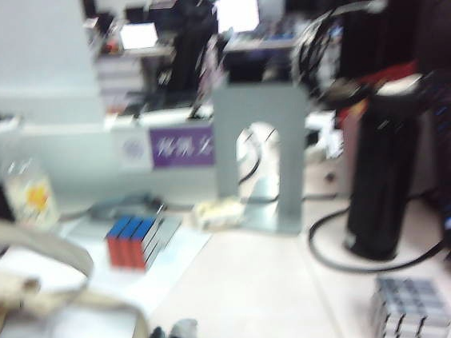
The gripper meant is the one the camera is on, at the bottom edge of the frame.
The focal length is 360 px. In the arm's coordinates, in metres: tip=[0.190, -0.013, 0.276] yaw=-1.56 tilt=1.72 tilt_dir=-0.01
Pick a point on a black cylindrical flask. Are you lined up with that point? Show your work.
Black cylindrical flask: pixel (380, 175)
Where the gripper would land if it went straight down: below the image
Error right in the image ≈ 0.227 m
Error up in the image ≈ 0.370 m
Image right, in the arm's axes = (cos(yaw), sin(yaw)) = (cos(-1.56), sin(-1.56)) = (0.011, -1.000)
Image up, in the arm's axes = (-sin(yaw), cos(yaw)) = (1.000, 0.011)
Move = error right × image right + error up × image up = 0.227 × (0.011, -1.000) + 0.370 × (1.000, 0.011) = (0.372, -0.223) m
Target = tip + move = (0.190, -0.013) + (0.372, -0.223) = (0.562, -0.236) m
Length of the move = √(0.372² + (-0.223)²) = 0.434 m
Lined up (within 0.02 m)? 0.434 ≥ 0.02, so no
